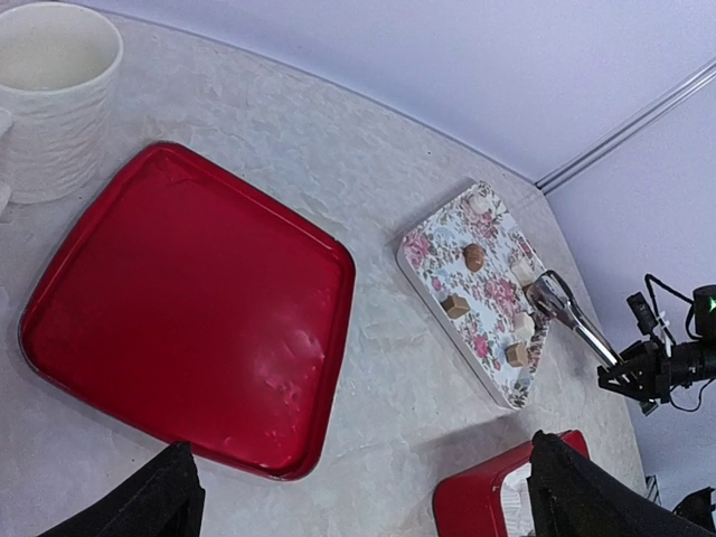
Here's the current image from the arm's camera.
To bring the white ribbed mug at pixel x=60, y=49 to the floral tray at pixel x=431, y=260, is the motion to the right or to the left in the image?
right
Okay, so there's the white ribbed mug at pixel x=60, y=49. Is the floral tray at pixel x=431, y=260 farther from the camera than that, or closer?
farther
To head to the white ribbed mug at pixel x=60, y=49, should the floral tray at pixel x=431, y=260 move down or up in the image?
up
